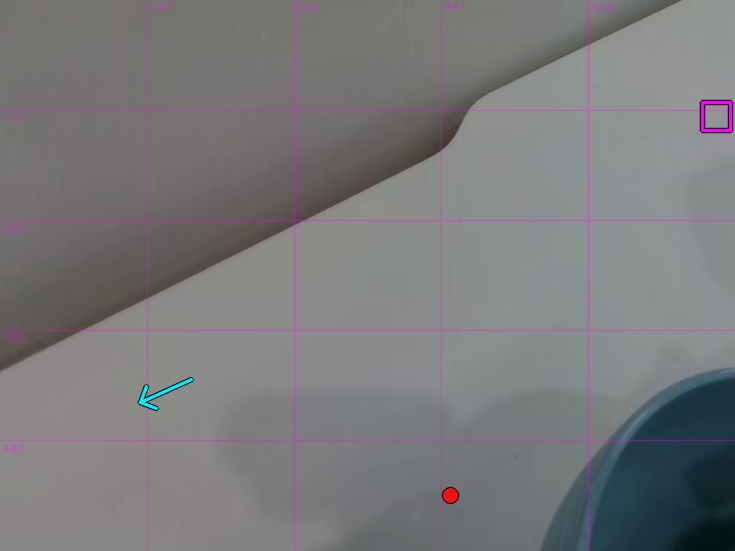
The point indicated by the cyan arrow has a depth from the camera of 0.338m.
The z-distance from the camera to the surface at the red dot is 0.309m.
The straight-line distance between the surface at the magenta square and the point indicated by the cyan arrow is 0.377m.
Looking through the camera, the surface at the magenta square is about 0.438m away.
